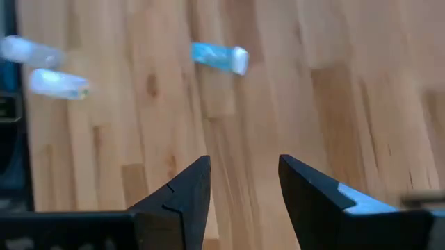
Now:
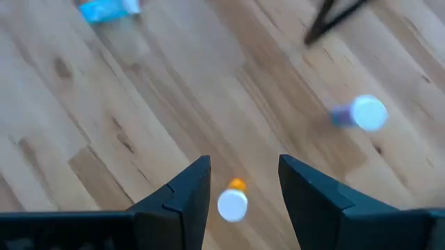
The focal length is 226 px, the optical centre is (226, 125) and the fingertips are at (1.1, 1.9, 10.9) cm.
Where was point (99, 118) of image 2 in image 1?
[161, 147]
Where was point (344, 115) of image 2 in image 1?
out of view
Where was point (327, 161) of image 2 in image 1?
out of view
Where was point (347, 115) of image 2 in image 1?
out of view
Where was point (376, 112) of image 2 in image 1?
out of view
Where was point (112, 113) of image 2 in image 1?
[173, 150]
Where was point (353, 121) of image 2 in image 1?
out of view
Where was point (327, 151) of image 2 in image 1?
out of view
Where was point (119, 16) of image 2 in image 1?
[223, 68]
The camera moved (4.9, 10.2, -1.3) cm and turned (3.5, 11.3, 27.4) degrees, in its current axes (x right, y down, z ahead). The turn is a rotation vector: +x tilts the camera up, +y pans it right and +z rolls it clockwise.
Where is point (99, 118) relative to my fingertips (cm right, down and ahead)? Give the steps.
In image 1: (161, 147)
Lens distortion: small
With the camera's turn undone = (161, 147) rotated by (-3.5, -11.3, -27.4) degrees = (133, 204)
Shift in y = 204 − 118 = 86 px
Pixels from centre = 204 − 125 = 79 px
Depth = (focal length × move down − pixels from centre × move ahead) ÷ shift = (226 × 10.2 − 79 × (-1.3)) ÷ 86 = (2305.2 − (-102.7)) ÷ 86 = 2407.9 ÷ 86 = 28.0 cm
Right of the camera ≈ -16.0 cm
Down from the camera ≈ -0.9 cm
From the fingertips = (right, down, depth) − fingertips = (-16.0, -0.9, 28.0) − (1.1, 1.9, 10.9) = (-17.1, -2.8, 17.1) cm
Would the fingertips close on that exact spot? no
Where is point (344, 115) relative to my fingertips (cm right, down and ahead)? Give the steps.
In image 1: out of view, so can't triangulate
Depth by eye ≈ 21.4 cm
Right of the camera = (x − centre x) × depth ÷ focal length = (344 − 226) × 21.4 ÷ 226 = 11.2 cm
Down from the camera = (y − centre y) × depth ÷ focal length = (115 − 125) × 21.4 ÷ 226 = -0.9 cm
From the fingertips = (right, down, depth) − fingertips = (11.2, -0.9, 21.4) − (1.1, 1.9, 10.9) = (10.1, -2.8, 10.5) cm
Would the fingertips close on that exact spot? no
